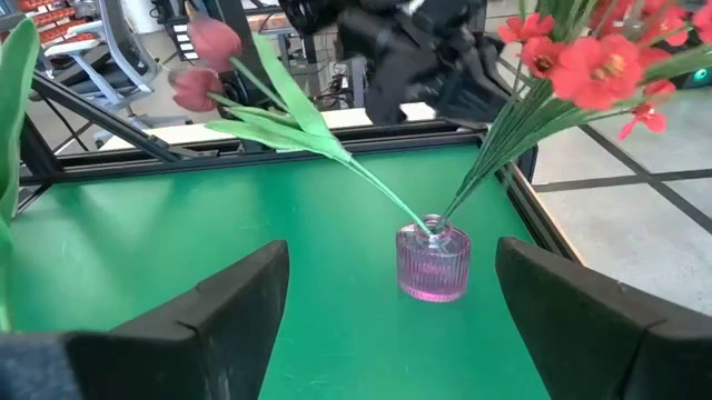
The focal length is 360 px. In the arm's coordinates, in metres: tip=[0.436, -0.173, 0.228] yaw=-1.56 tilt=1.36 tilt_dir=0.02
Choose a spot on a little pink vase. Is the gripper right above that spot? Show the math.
Little pink vase: at (433, 263)
Going straight down, the gripper lands: below the image
Offset right in the image ≈ 0.052 m
Offset up in the image ≈ 0.161 m
Image right, in the arm's axes = (cos(yaw), sin(yaw)) = (cos(-1.56), sin(-1.56)) = (0.011, -1.000)
Image up, in the arm's axes = (-sin(yaw), cos(yaw)) = (1.000, 0.011)
Move = offset right * image right + offset up * image up = 0.052 * (0.011, -1.000) + 0.161 * (1.000, 0.011) = (0.162, -0.050) m
Target = tip + move = (0.436, -0.173) + (0.162, -0.050) = (0.598, -0.223) m
Length of the move = sqrt(0.162^2 + (-0.050)^2) = 0.170 m
Lined up (within 0.02 m)? 0.170 >= 0.02, so no
